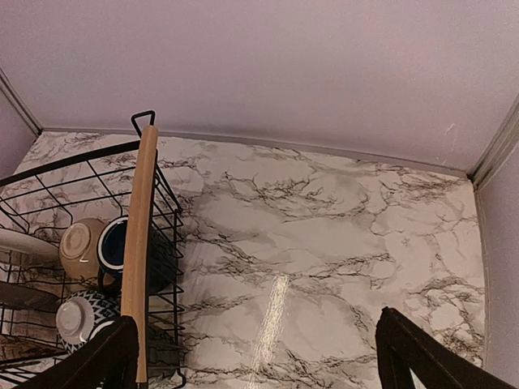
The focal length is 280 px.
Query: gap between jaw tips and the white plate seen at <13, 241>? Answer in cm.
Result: Around 38.8 cm.
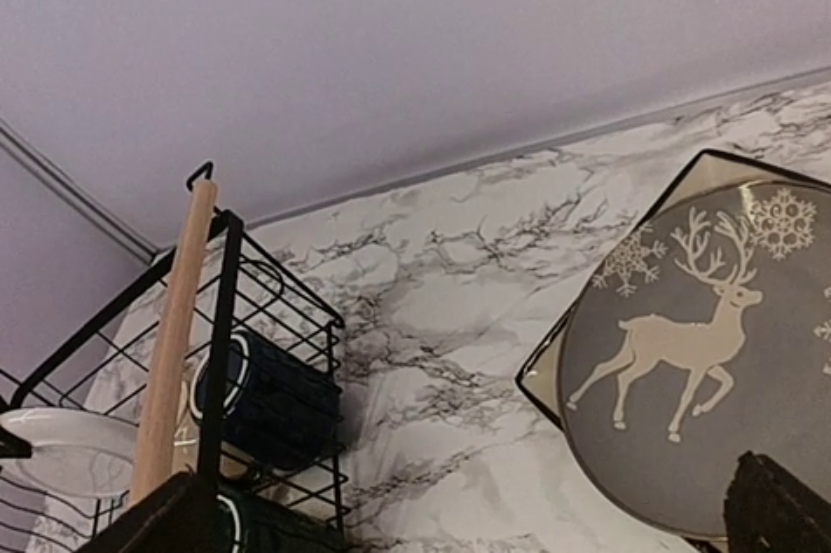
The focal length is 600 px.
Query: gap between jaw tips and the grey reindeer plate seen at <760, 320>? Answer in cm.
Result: Around 26.5 cm.
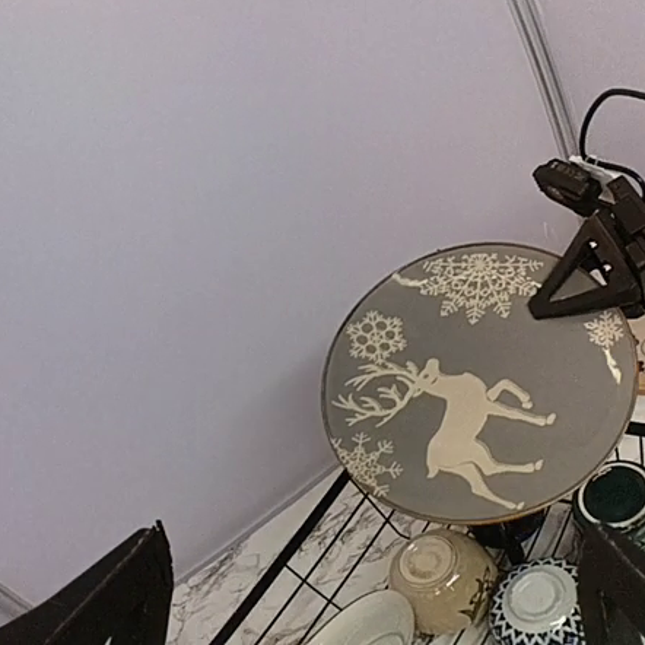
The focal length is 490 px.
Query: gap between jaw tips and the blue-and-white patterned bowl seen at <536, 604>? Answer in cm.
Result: Around 36.5 cm.
